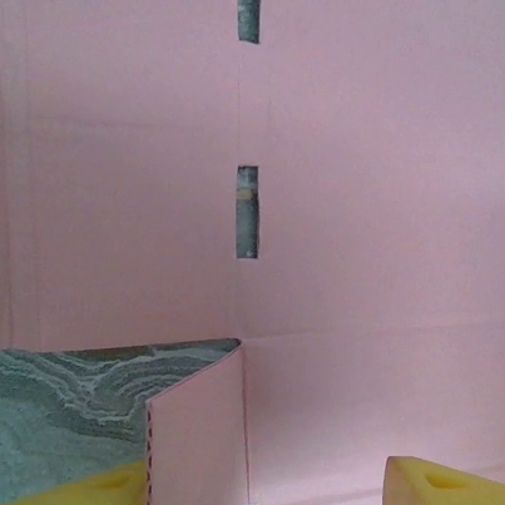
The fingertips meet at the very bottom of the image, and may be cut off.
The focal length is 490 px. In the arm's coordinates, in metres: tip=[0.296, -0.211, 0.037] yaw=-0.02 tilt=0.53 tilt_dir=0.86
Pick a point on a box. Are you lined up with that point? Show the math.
Box: at (456, 270)
Going straight down, the gripper lands at: (246, 453)
Offset right in the image ≈ 0.059 m
Offset up in the image ≈ 0.041 m
Image right, in the arm's axes = (cos(yaw), sin(yaw)) = (cos(-0.02), sin(-0.02)) = (1.000, -0.020)
Image up, in the arm's axes = (-sin(yaw), cos(yaw)) = (0.020, 1.000)
Move = offset right × image right + offset up × image up = 0.059 × (1.000, -0.020) + 0.041 × (0.020, 1.000) = (0.060, 0.040) m
Goal = tip + move = (0.296, -0.211) + (0.060, 0.040) = (0.356, -0.171) m
Length of the move = √(0.060² + 0.040²) = 0.072 m
Lined up (within 0.02 m)? 0.072 ≥ 0.02, so no
